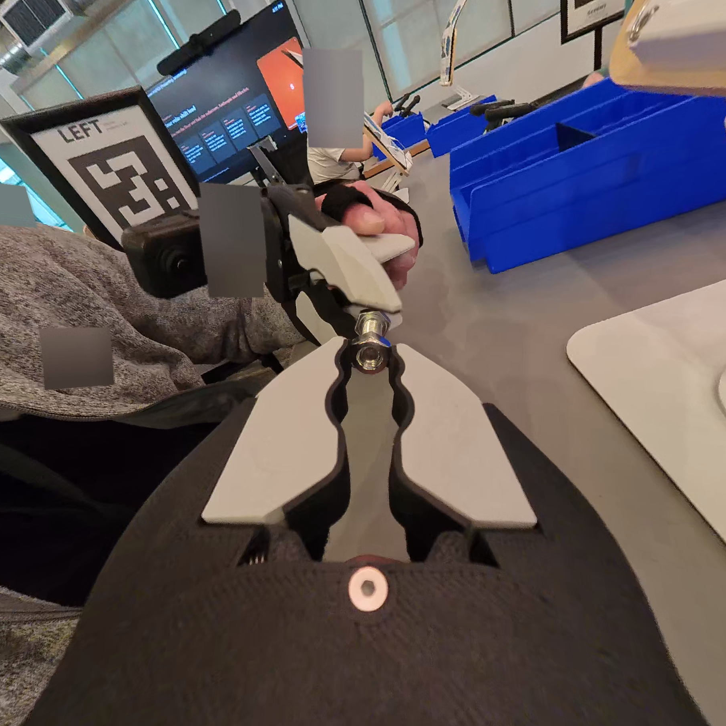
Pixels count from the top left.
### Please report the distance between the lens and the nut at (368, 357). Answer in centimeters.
The depth of the nut at (368, 357) is 14.0 centimeters.

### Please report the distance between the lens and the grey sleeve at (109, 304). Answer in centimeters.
The depth of the grey sleeve at (109, 304) is 32.4 centimeters.

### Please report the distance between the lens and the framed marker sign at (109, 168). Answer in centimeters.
The depth of the framed marker sign at (109, 168) is 63.8 centimeters.

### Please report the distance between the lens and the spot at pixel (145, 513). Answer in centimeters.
The depth of the spot at pixel (145, 513) is 6.5 centimeters.

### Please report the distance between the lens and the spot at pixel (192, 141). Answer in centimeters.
The depth of the spot at pixel (192, 141) is 351.3 centimeters.

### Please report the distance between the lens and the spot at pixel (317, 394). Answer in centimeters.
The depth of the spot at pixel (317, 394) is 9.7 centimeters.

